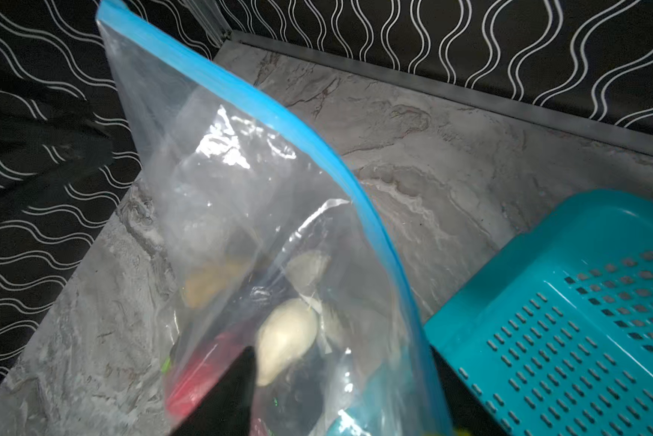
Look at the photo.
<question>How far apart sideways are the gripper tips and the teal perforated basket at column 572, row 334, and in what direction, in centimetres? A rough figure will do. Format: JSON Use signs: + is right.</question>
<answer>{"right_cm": 21}</answer>
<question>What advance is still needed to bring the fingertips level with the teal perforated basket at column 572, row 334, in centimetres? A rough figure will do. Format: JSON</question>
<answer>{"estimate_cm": 9}</answer>
